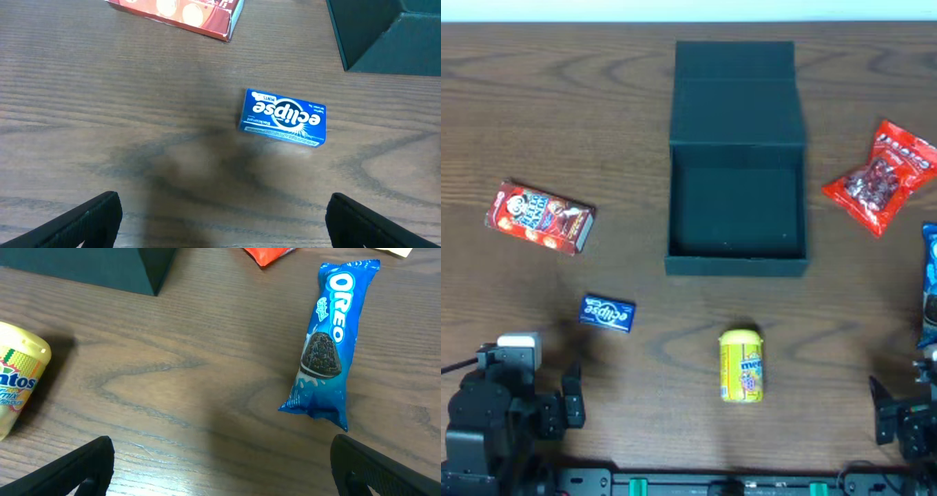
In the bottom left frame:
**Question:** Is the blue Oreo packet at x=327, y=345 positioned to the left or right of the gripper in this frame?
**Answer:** right

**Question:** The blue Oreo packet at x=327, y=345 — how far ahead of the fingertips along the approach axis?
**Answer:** 110 millimetres

